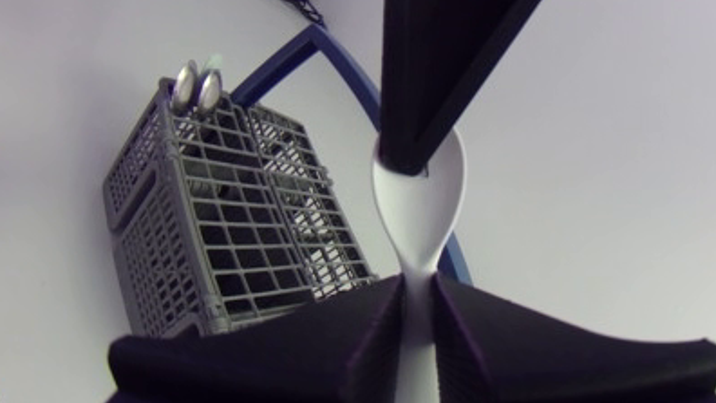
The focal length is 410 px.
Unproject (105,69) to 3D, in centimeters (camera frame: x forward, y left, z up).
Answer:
(35.6, 26.9, 12.9)

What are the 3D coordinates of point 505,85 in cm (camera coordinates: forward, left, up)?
(72.6, -27.7, 22.1)

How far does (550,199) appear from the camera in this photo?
67.4 cm

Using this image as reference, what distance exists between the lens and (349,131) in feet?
2.515

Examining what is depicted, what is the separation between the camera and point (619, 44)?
23.67 inches

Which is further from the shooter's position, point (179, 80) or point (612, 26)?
point (612, 26)

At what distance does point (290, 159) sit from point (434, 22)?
0.745 feet

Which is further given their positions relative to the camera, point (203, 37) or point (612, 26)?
point (612, 26)

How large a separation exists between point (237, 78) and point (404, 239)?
0.522 meters

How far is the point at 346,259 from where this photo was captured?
299mm

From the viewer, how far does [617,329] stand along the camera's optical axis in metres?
0.590

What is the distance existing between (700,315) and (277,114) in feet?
2.366

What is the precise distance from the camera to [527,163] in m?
0.700

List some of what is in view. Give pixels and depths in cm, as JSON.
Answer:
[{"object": "spoon", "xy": [416, 201], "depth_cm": 11.2}]

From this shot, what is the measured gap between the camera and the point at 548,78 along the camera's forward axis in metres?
0.679

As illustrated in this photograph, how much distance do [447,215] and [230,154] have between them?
19.5 cm

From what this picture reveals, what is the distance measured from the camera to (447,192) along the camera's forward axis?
0.369 feet

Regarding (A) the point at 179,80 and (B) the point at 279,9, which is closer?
(A) the point at 179,80
